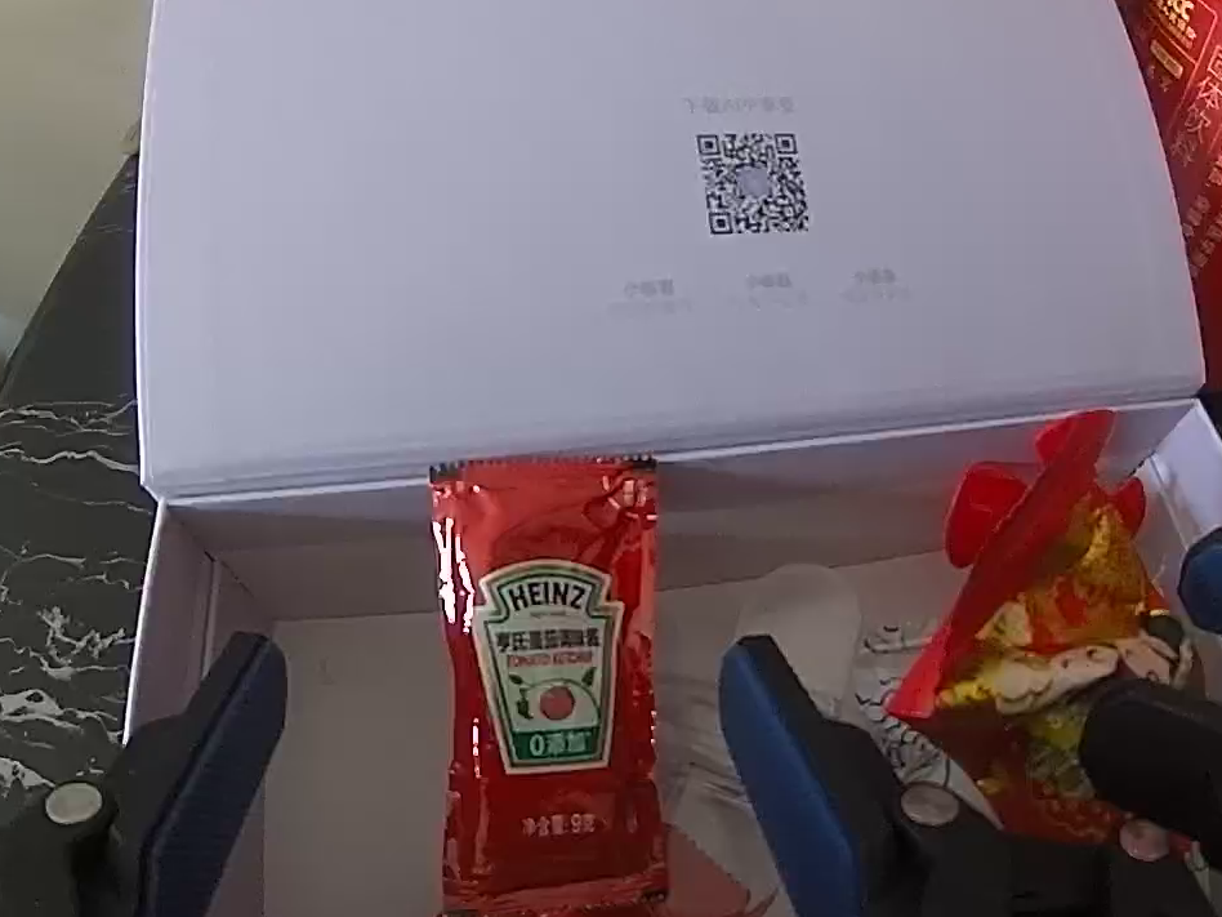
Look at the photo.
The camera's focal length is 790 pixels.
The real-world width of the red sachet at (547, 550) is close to 3.2 cm.
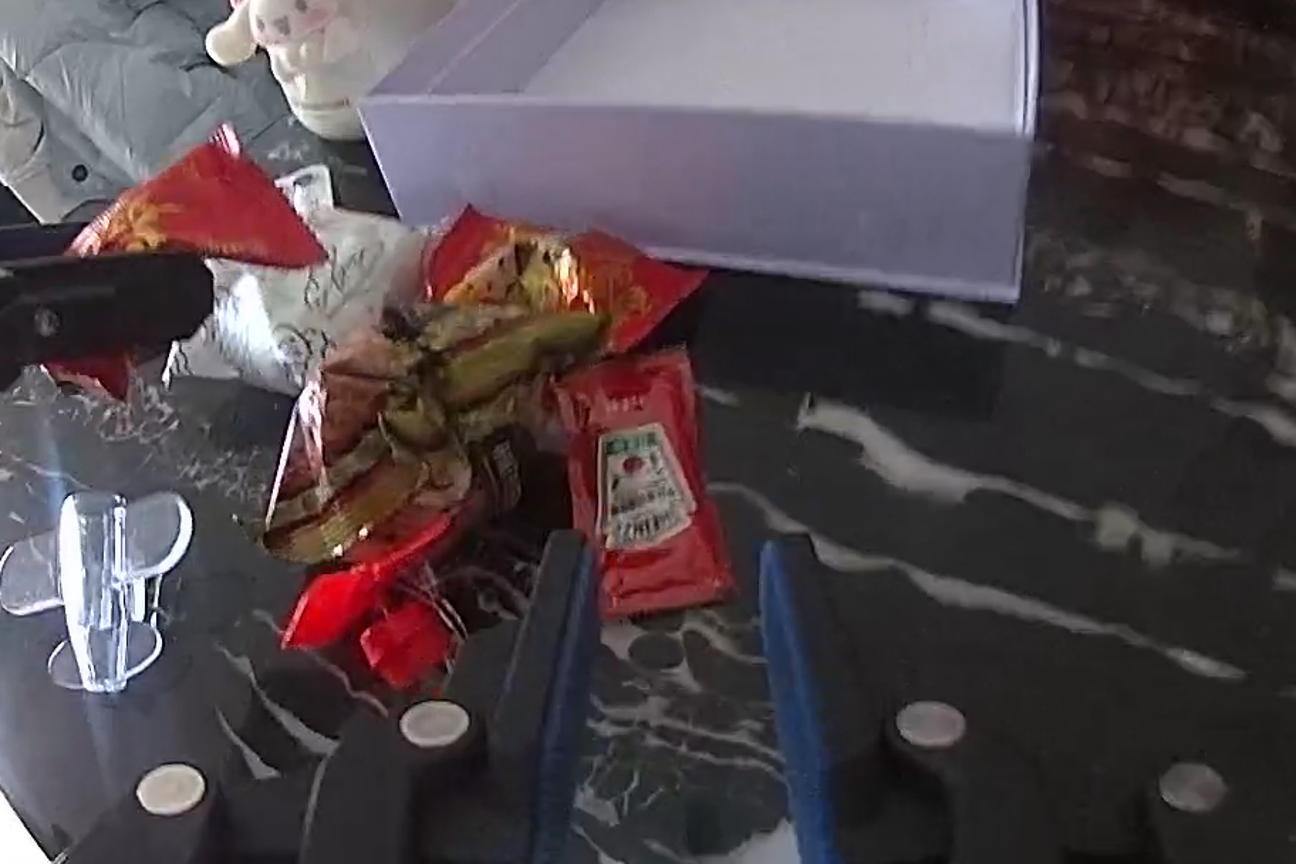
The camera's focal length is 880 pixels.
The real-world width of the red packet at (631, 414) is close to 3.4 cm.
